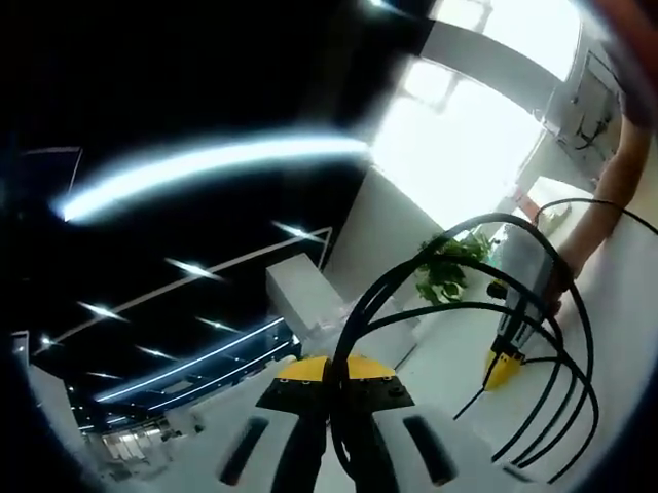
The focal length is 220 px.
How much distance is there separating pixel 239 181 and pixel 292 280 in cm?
166.9

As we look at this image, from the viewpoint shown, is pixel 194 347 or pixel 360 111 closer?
pixel 360 111

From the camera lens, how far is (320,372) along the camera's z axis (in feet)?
0.29

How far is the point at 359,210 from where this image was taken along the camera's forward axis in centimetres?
339.0

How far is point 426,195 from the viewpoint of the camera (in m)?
2.44

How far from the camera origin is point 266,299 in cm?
396.1

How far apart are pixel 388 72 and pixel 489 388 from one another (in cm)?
308.4

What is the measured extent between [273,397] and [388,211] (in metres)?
3.06

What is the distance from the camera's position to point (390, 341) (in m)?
0.76

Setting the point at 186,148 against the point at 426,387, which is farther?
the point at 186,148

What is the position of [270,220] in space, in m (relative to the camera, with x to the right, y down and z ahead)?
(-0.893, -0.408, 2.825)

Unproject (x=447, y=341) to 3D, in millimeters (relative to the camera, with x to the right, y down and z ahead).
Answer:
(324, 266, 536)

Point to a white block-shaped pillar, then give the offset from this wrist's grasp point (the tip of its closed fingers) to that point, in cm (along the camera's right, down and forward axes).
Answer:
[300,288], offset (-53.4, 50.6, 303.0)

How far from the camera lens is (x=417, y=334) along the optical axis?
1008 millimetres

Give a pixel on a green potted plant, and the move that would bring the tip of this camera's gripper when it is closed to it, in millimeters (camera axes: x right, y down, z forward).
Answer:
(450,269), offset (504, 34, 738)

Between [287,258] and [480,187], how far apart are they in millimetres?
2990

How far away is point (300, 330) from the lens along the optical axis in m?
3.01

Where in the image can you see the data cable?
(549, 337)

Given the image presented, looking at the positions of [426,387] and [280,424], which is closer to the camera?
[280,424]

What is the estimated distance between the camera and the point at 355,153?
2.83 m
